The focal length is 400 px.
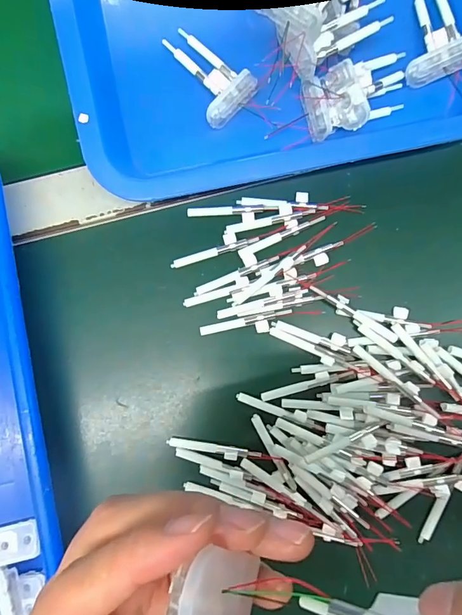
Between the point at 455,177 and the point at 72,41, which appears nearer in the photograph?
the point at 72,41

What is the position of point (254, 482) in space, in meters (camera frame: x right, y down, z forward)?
(0.014, 0.109, 0.252)

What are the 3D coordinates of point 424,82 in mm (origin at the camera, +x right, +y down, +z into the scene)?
(125, -145, 262)

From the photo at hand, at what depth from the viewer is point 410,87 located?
0.868 ft

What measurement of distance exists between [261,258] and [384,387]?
11.3 centimetres

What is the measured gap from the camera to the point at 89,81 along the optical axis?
0.24 metres

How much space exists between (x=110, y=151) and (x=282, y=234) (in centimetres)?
11.9

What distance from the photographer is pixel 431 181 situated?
0.27 meters

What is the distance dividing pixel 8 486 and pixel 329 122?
1.002 feet

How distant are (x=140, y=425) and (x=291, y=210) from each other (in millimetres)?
169

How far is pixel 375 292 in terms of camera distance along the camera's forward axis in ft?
0.87

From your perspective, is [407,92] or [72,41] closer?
[72,41]

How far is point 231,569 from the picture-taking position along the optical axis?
0.382 feet

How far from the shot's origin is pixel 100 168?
0.24m

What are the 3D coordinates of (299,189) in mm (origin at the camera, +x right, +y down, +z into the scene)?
(46, -79, 271)

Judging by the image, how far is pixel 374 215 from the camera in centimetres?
26.8

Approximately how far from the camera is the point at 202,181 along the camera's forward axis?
0.27 metres

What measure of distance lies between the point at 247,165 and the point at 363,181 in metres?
0.08

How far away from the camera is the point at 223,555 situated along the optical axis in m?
0.11

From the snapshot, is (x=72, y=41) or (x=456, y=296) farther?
(x=456, y=296)

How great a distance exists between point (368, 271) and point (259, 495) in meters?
0.16
